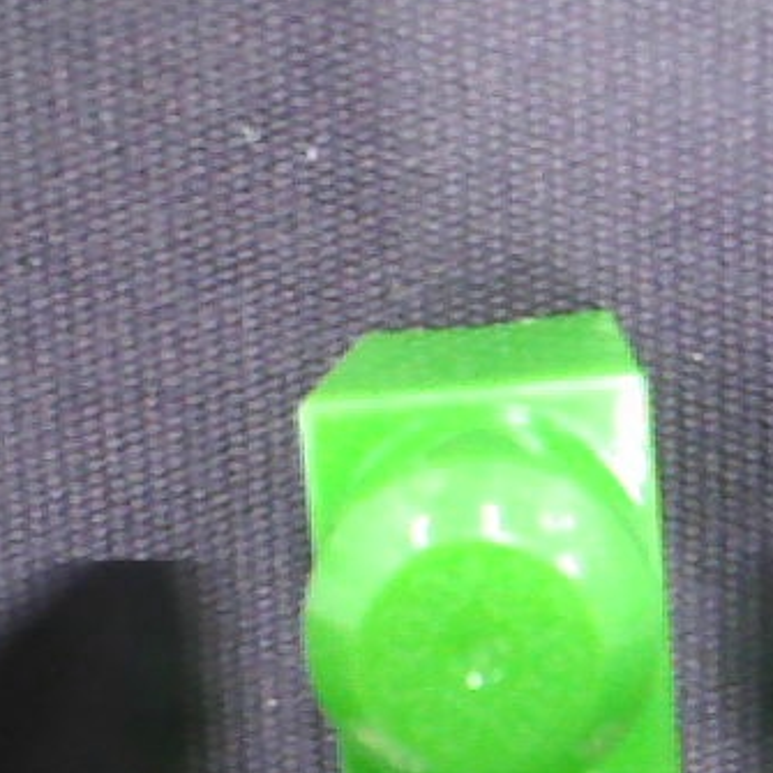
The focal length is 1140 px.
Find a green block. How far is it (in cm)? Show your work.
Location: (485, 617)
Endpoints: (305, 638), (666, 609)
Apparent size = √((666 - 305)² + (638 - 609)²) = 362 px
Actual size ≈ 2.7 cm
Depth = focal length × actual size / apparent size = 1140 × 2.7 / 362 = 8.5 cm
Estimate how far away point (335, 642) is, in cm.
8.4
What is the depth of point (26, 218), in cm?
12.6
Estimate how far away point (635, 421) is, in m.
0.09
